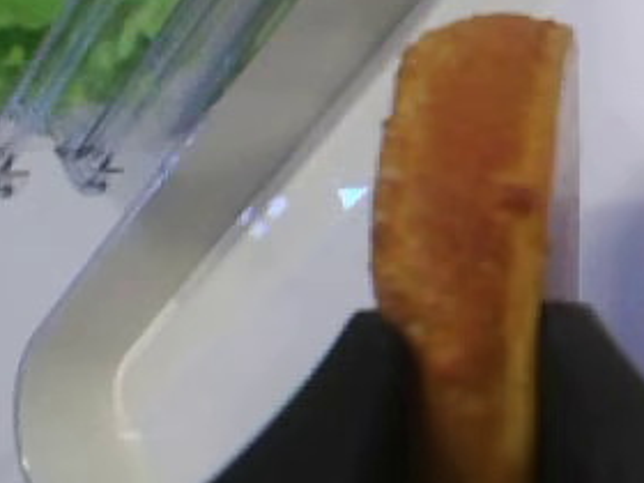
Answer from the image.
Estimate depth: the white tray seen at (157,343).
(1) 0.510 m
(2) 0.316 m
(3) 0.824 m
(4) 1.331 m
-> (2) 0.316 m
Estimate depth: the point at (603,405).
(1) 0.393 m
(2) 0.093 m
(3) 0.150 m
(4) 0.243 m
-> (2) 0.093 m
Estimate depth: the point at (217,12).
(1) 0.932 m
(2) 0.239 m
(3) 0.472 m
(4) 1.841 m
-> (2) 0.239 m
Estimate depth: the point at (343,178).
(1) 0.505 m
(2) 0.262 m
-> (2) 0.262 m
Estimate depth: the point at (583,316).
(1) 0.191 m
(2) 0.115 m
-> (2) 0.115 m
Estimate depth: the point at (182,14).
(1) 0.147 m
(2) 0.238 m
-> (2) 0.238 m
